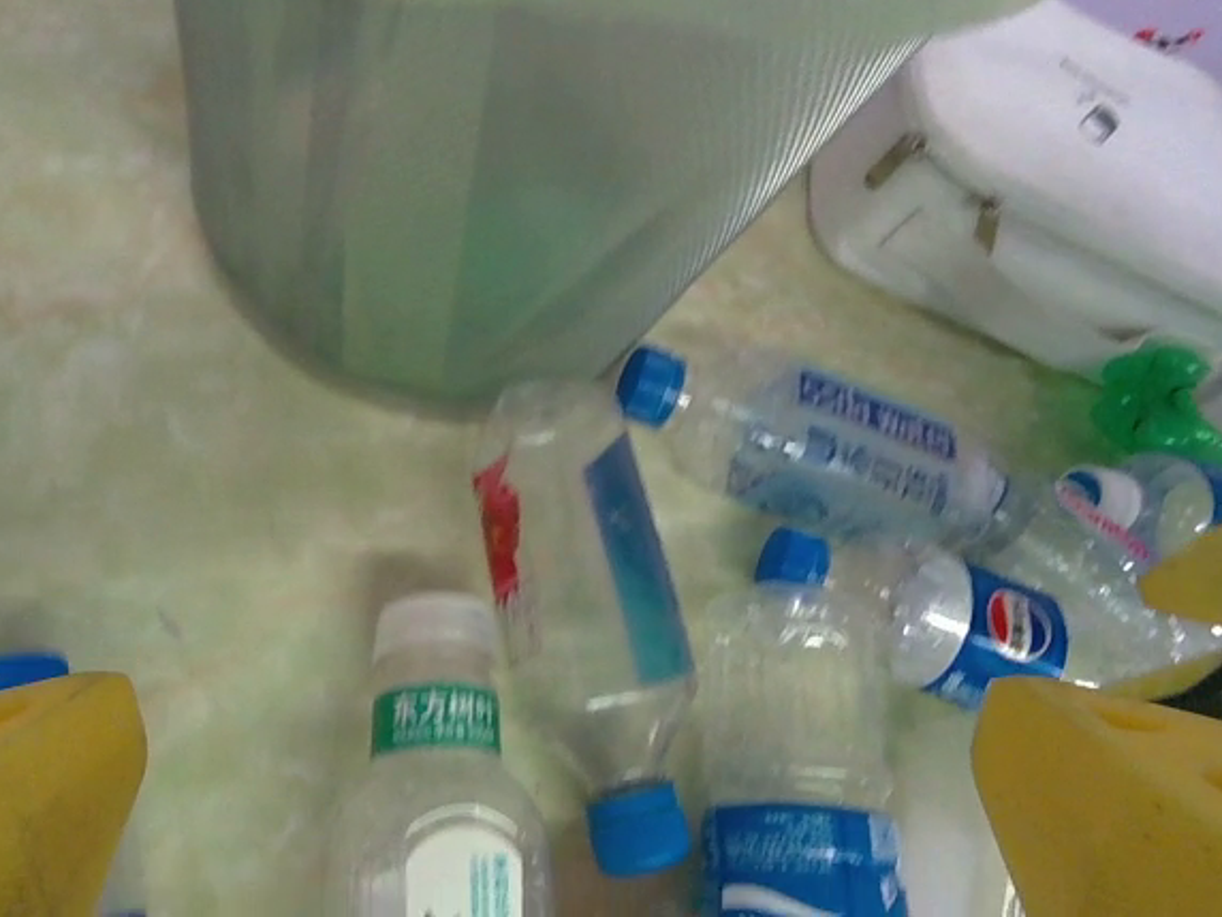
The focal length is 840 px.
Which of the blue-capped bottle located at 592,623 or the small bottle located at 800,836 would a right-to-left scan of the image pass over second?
The blue-capped bottle
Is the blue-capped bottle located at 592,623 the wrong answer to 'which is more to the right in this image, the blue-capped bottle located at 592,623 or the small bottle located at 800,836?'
Yes
